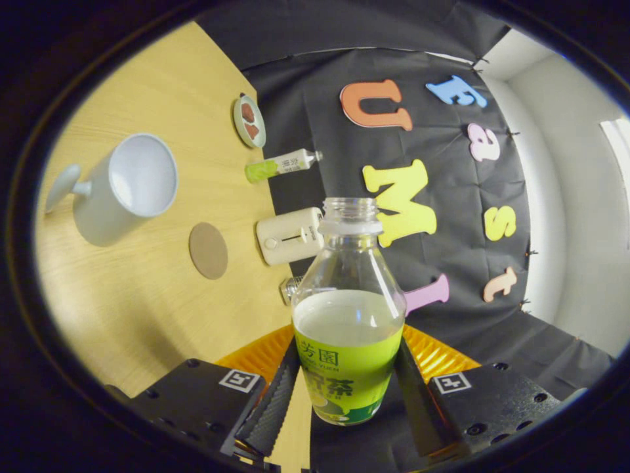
- Work out whether the tube seen at (282, 165) or the bottle seen at (348, 315) is the more distant one. Answer in a sentence.
- Comparing the tube seen at (282, 165) with the bottle seen at (348, 315), the object at greater depth is the tube.
- Work out whether point (281, 237) or point (475, 286) is the more distant one. Answer in a sentence.
- Comparing point (281, 237) with point (475, 286), the object at greater depth is point (475, 286).
- Work out whether point (437, 286) or point (182, 205) is the more distant one. Answer in a sentence.
- Comparing point (437, 286) with point (182, 205), the object at greater depth is point (437, 286).
- Work out whether point (284, 254) or point (421, 315) is the more distant one. Answer in a sentence.
- Comparing point (284, 254) with point (421, 315), the object at greater depth is point (421, 315).
